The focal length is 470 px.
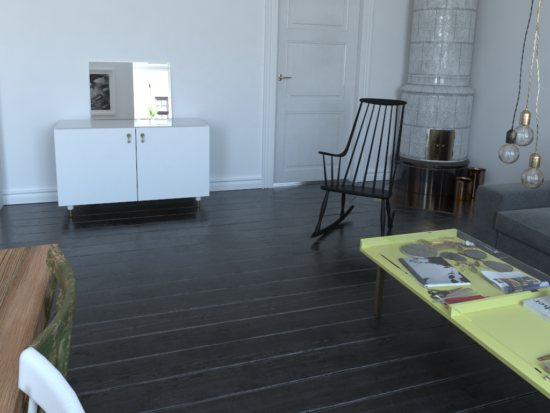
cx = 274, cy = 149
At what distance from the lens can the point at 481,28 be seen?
4.76 meters

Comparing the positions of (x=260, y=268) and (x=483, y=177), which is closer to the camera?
(x=260, y=268)

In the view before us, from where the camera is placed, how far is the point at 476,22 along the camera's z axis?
15.8ft

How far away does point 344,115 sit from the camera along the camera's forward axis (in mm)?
5084

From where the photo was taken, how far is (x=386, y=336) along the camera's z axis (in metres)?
2.29

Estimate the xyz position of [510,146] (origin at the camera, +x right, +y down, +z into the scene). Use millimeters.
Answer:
(904, -16, 1816)

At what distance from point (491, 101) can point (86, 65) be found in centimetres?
382

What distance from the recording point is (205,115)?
4.54 m

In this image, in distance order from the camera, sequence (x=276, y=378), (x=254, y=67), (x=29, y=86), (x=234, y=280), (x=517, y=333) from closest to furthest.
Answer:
(x=276, y=378) < (x=234, y=280) < (x=29, y=86) < (x=254, y=67) < (x=517, y=333)

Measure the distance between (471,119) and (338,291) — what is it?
3.00 meters

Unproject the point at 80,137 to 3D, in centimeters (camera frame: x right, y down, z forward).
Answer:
(-152, -10, 368)

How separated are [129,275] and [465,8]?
3.80 metres

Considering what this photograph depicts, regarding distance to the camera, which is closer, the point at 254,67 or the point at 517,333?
the point at 254,67

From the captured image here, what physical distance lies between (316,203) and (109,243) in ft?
6.19

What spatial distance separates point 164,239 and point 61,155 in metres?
1.07

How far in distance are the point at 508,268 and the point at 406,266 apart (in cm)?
230

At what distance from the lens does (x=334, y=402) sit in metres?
1.85

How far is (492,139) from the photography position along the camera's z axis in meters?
4.68

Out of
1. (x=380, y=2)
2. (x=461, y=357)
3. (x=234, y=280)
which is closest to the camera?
(x=461, y=357)

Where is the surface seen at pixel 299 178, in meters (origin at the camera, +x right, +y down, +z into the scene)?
(0.27, 0.31, 5.05)

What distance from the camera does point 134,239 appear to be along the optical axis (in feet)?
11.2

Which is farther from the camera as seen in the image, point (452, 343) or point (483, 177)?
point (483, 177)

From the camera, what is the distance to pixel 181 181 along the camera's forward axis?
401cm
